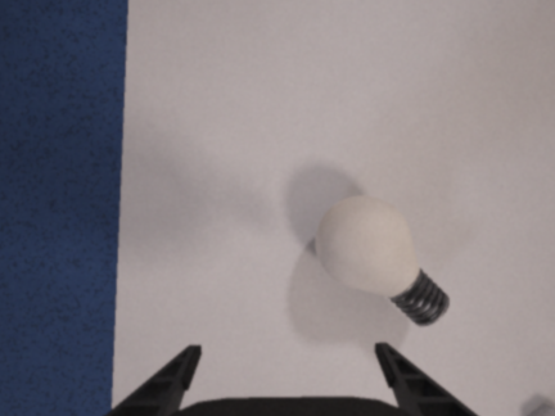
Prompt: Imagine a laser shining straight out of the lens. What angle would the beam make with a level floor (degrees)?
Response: 84°

